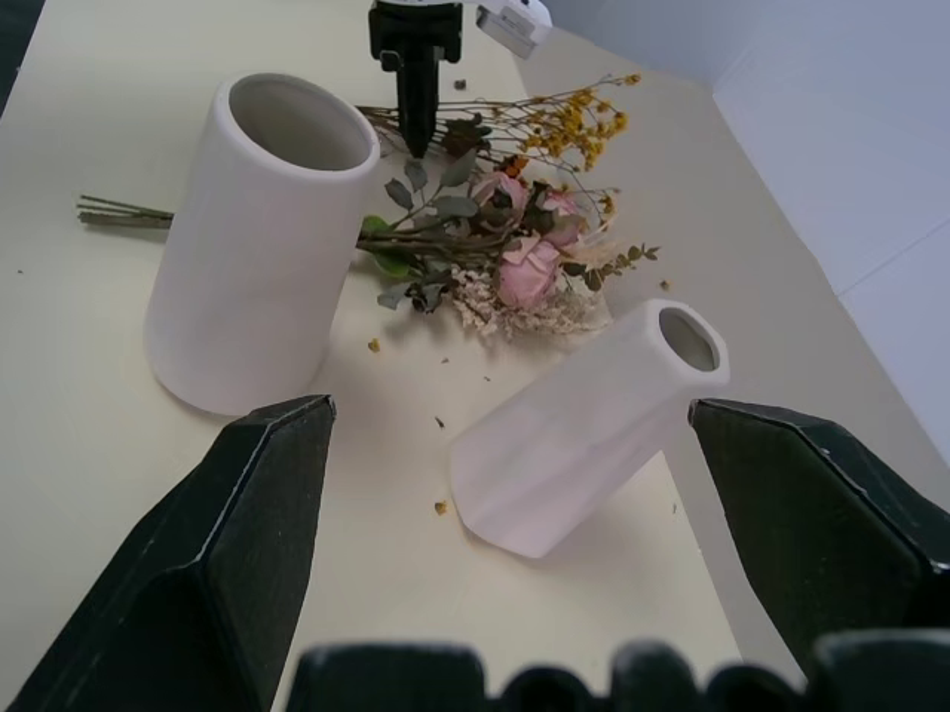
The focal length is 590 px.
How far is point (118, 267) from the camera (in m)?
0.289
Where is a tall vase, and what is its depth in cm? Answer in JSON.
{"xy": [264, 229], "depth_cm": 19.7}
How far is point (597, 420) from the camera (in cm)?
23.4
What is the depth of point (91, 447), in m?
0.239
